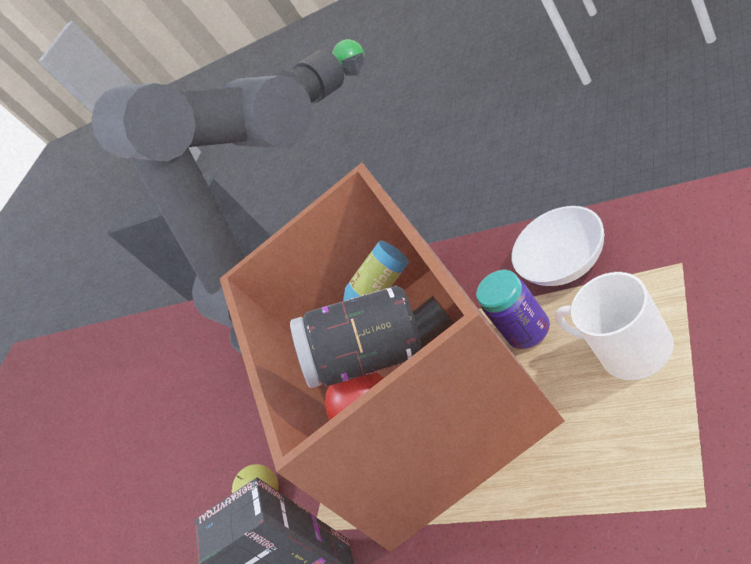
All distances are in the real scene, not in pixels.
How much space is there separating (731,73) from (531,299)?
154.0cm

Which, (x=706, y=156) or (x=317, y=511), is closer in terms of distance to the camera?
(x=317, y=511)

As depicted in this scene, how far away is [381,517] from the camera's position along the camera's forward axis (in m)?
0.855

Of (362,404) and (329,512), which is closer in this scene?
(362,404)

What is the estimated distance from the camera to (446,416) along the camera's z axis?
80.0 centimetres

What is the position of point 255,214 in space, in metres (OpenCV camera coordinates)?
(-0.505, -0.284, 3.146)

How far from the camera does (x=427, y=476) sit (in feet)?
2.766

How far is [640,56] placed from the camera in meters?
2.362

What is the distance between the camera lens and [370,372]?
0.829m

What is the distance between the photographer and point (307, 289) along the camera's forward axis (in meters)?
1.107

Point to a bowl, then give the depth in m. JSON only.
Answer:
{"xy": [558, 246], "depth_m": 1.038}

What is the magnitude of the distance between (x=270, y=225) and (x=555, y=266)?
211.5 cm

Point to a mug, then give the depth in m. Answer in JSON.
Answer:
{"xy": [613, 312], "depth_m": 0.889}

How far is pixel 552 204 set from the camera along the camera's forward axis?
217.4cm

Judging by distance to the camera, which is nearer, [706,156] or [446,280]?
[446,280]

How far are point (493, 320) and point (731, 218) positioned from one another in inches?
12.38

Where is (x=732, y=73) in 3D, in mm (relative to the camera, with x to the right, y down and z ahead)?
(998, -582, 2090)

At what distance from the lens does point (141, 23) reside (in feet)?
14.878

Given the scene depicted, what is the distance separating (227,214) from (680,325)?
1536mm
